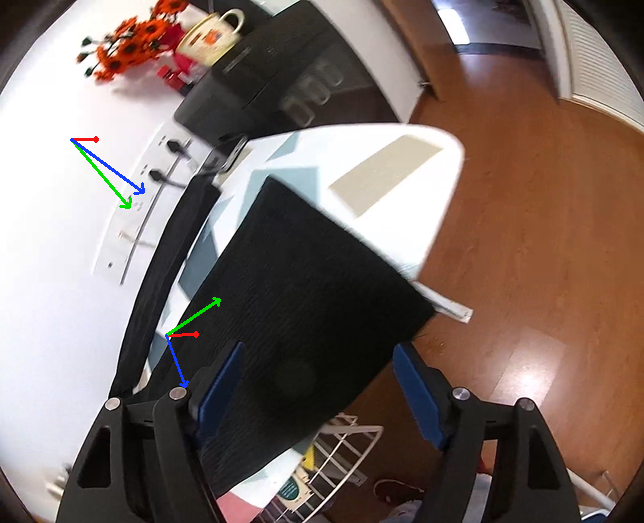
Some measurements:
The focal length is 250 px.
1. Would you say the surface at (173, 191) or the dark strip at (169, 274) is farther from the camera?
surface at (173, 191)
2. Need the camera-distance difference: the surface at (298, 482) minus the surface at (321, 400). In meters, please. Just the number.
0.086
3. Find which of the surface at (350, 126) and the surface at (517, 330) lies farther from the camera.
surface at (517, 330)
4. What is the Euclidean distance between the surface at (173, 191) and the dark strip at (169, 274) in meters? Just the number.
0.269
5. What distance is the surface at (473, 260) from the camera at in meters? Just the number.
0.679
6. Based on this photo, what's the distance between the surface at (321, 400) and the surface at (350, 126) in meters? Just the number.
0.215
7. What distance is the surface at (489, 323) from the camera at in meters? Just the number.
0.586
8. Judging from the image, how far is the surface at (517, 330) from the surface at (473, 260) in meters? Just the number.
0.267
